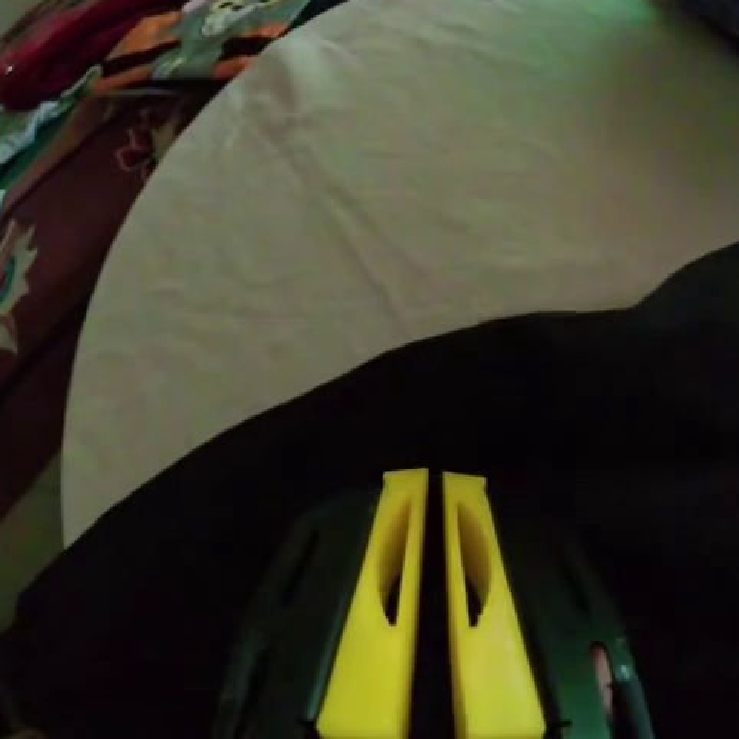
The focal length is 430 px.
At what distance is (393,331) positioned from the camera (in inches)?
7.95

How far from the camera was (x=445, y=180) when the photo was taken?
22.9cm

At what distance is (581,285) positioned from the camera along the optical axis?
196 millimetres

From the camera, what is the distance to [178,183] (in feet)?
0.874

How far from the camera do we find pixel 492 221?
0.215 meters

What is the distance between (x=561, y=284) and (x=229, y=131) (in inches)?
9.35

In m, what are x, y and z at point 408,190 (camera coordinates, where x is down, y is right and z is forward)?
(-0.097, 0.019, 0.229)

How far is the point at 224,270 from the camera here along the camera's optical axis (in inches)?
9.13

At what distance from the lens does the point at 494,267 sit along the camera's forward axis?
0.206 meters

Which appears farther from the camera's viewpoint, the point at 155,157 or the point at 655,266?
the point at 155,157

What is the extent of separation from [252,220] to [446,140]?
11.8 centimetres

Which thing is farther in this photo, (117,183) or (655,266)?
(117,183)

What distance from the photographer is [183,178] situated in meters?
0.267

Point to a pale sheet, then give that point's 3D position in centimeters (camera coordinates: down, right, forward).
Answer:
(430, 193), at (-9.5, 3.0, 22.7)

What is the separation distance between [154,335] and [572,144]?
258 millimetres

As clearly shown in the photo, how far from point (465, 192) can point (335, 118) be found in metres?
0.104

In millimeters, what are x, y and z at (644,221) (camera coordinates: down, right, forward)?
(-90, 144, 204)
